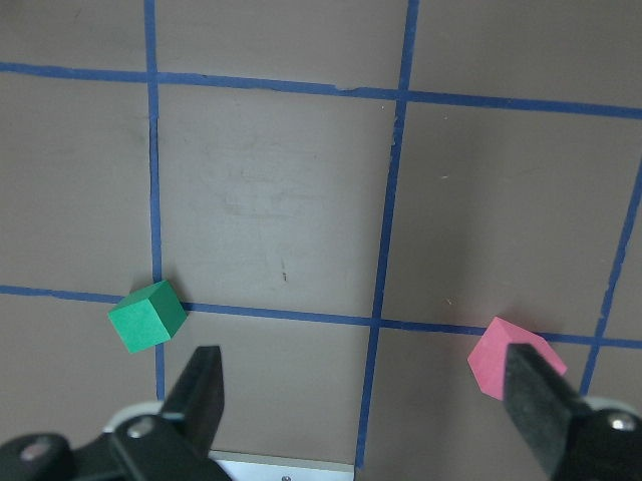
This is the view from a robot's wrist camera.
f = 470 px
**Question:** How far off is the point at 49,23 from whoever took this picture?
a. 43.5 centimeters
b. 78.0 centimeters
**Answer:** a

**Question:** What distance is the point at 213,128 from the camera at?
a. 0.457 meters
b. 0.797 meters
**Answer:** a

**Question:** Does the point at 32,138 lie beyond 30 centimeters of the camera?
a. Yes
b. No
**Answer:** a

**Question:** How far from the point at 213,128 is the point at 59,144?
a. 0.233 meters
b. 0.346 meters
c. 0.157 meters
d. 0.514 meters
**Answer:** c

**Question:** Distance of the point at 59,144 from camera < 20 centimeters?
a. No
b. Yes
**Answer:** a

